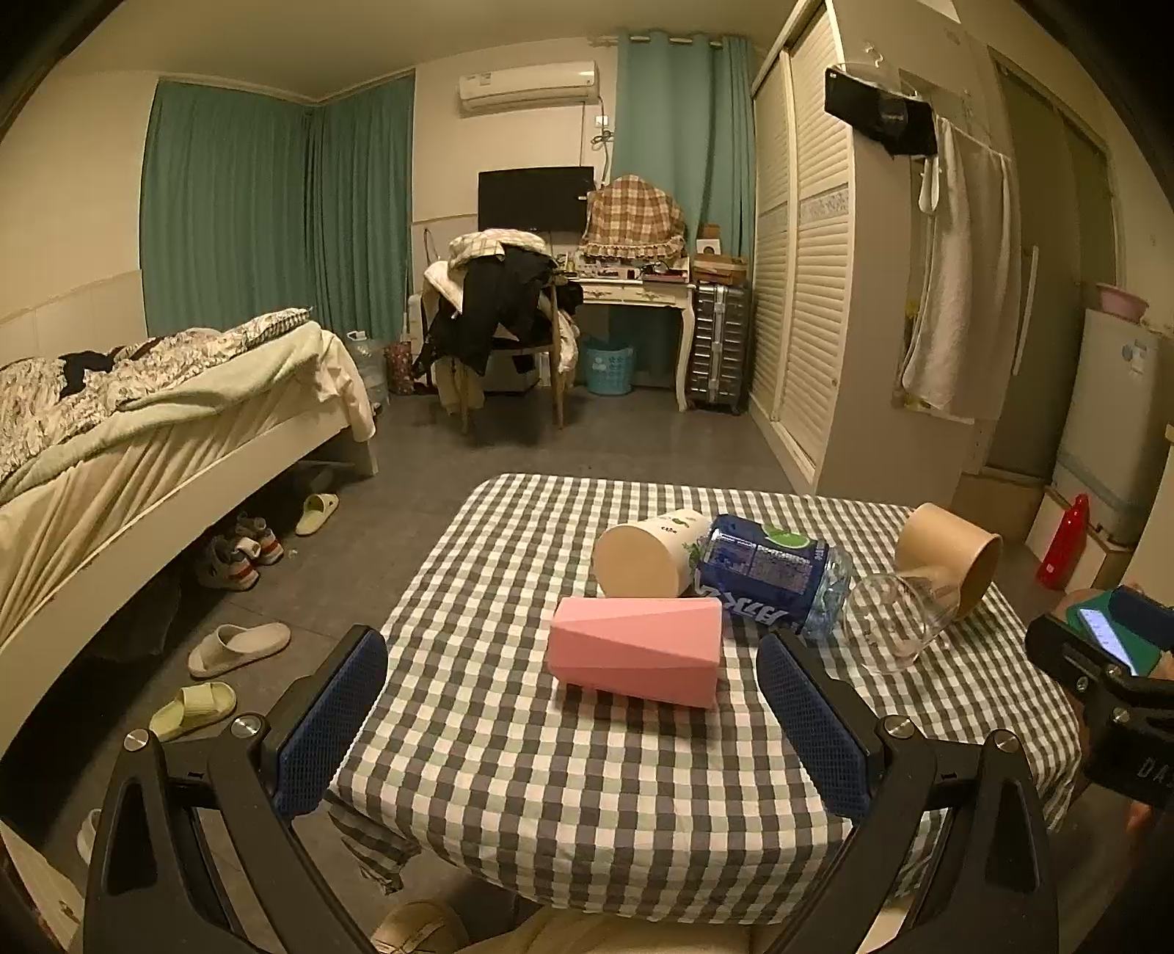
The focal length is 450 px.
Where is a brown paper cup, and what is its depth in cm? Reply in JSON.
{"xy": [935, 538], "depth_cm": 29.6}
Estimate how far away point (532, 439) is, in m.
2.028
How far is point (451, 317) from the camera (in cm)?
170.0
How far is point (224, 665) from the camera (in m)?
0.776
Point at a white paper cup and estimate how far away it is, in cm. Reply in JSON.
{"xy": [642, 558], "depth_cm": 30.3}
